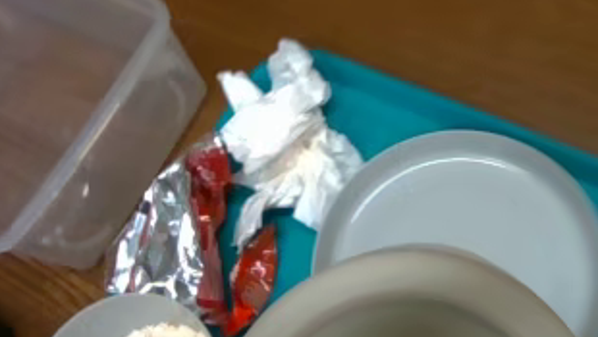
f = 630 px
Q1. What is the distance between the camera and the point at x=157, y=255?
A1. approximately 417mm

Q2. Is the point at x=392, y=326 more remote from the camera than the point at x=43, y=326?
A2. nope

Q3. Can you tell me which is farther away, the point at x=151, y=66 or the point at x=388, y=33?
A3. the point at x=388, y=33

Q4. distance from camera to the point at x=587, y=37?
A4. approximately 437mm

